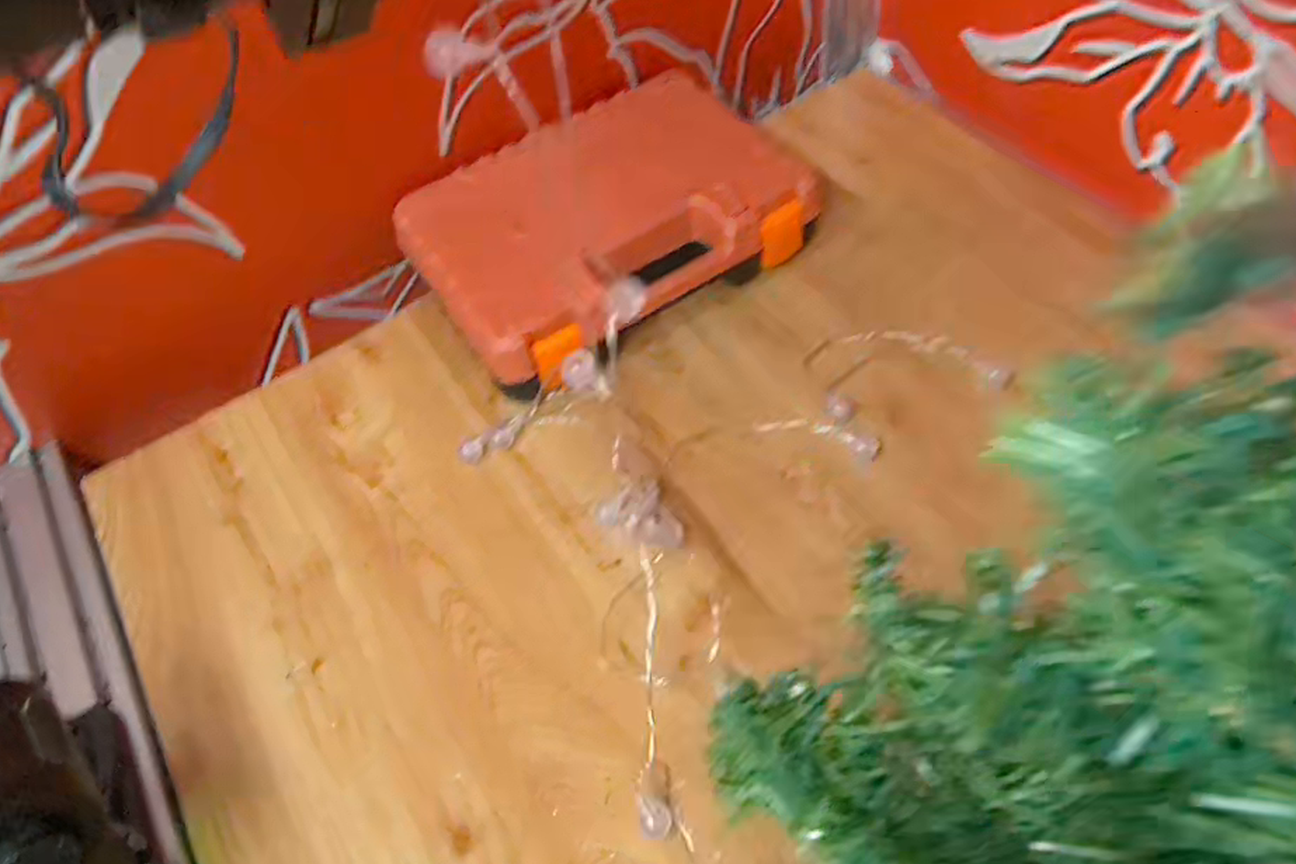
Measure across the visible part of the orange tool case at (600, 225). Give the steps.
Actual size ≈ 26.8 cm
Endpoints: (446, 311), (764, 136)
Apparent size = √((764 - 446)² + (311 - 136)²) = 363 px
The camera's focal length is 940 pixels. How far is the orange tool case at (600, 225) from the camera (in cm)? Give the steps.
Distance = focal length · actual size / apparent size = 940 · 26.8 / 363 = 69.4 cm
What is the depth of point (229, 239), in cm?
65.5
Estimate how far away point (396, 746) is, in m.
0.505
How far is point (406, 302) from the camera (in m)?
0.777
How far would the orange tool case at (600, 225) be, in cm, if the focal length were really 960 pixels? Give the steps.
Distance = focal length · actual size / apparent size = 960 · 26.8 / 363 = 70.9 cm
